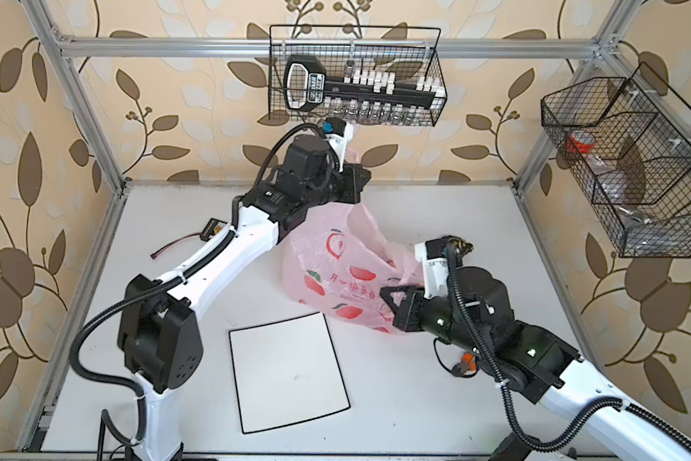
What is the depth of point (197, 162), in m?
1.209
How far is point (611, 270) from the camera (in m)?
0.927
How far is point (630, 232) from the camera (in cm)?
64.4
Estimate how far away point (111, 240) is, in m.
1.125
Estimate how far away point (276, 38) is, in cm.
93.2
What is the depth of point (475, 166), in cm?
122.1
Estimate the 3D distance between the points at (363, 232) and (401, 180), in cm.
47.1
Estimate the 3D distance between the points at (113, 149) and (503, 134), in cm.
107.1
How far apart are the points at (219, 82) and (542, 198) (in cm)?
92.8
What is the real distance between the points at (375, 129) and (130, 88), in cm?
63.6
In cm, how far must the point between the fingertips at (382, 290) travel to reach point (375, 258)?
7.6
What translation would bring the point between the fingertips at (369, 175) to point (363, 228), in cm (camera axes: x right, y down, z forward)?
-0.4, 10.2, 4.2
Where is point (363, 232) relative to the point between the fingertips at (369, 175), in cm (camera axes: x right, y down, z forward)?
-0.5, 11.1, 4.2
